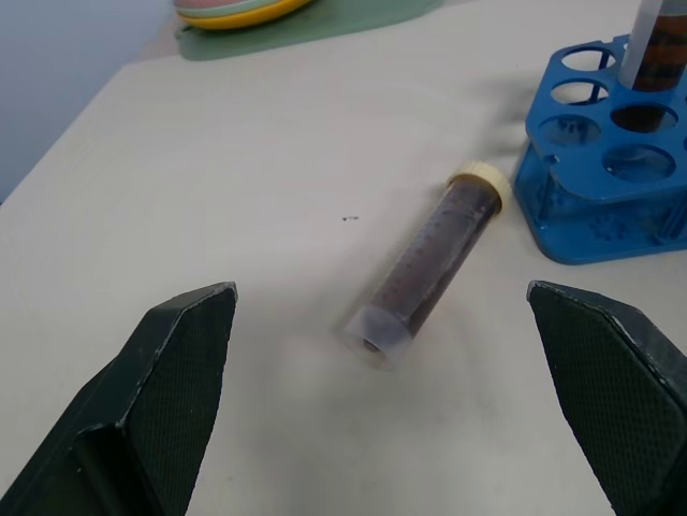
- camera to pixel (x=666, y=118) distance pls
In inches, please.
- 7.8 inches.
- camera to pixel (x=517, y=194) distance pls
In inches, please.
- 9.1 inches.
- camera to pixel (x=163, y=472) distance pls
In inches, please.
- 2.5 inches.
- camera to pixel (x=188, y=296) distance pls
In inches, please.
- 3.4 inches.
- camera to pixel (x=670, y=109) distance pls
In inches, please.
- 7.7 inches.
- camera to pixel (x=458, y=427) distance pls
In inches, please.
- 6.2 inches.
